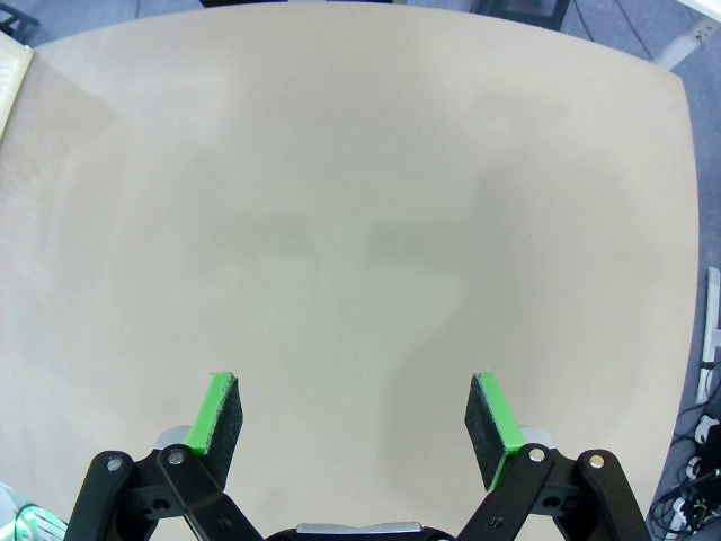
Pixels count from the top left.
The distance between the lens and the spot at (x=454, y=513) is 30.8 centimetres.
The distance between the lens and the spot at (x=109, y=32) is 35.2 centimetres.
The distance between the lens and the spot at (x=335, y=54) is 33.1 centimetres.
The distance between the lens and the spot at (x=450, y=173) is 32.0 centimetres.
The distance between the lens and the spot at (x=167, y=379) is 32.9 centimetres.
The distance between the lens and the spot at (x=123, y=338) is 33.4 centimetres.
